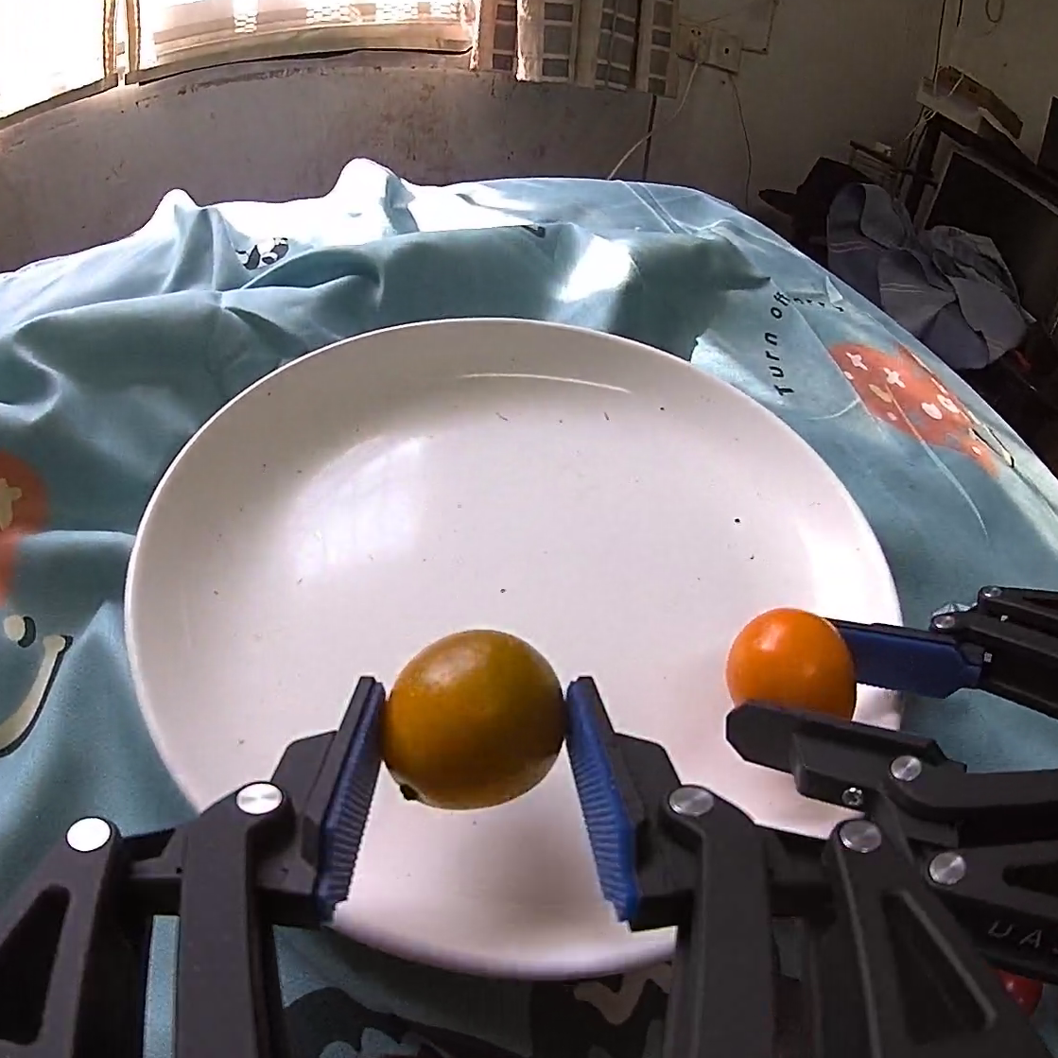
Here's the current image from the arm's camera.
Q: To grasp the yellow-green fruit seen at (475, 717), what opening width is needed?
A: Roughly 3.7 cm.
Q: How far does the camera sit from the white plate seen at (575, 491)?
A: Roughly 22.5 cm.
